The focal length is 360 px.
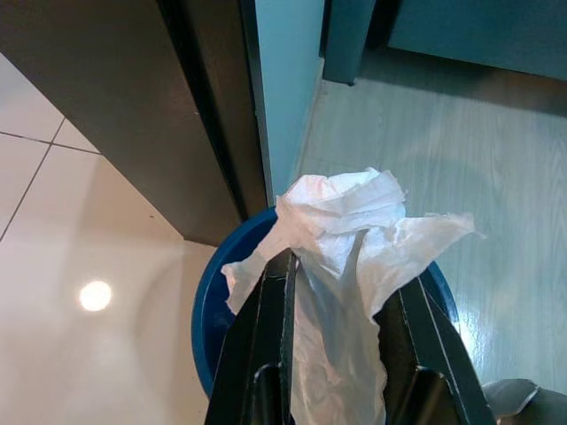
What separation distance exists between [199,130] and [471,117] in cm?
76.2

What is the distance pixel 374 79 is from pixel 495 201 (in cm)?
39.5

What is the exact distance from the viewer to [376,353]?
0.263ft

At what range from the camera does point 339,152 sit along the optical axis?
0.81 meters

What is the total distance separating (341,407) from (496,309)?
70.6cm

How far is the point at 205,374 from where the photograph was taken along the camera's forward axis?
364 millimetres

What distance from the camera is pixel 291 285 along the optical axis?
0.303 ft

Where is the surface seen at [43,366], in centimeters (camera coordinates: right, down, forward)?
(-43.0, 27.2, 64.1)

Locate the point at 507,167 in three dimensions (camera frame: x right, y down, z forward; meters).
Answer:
(0.484, -0.097, 0.805)

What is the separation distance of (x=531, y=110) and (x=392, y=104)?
1.086ft

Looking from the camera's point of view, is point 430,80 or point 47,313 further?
point 430,80

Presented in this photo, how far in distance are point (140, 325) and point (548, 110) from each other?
1.02 metres

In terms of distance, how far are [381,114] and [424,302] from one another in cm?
83.4

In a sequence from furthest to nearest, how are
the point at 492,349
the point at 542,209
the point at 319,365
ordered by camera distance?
the point at 542,209 > the point at 492,349 > the point at 319,365

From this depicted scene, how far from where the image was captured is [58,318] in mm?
669

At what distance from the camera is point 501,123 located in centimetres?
85.1

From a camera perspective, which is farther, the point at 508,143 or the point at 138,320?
the point at 508,143

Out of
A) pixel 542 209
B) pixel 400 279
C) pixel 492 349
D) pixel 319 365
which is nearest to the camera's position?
pixel 400 279

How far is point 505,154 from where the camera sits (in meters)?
0.82

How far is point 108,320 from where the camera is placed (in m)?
0.67

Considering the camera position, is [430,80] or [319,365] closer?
[319,365]

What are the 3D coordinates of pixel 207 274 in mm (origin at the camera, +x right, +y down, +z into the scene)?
(-93, 73, 421)

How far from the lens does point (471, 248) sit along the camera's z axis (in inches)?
28.83
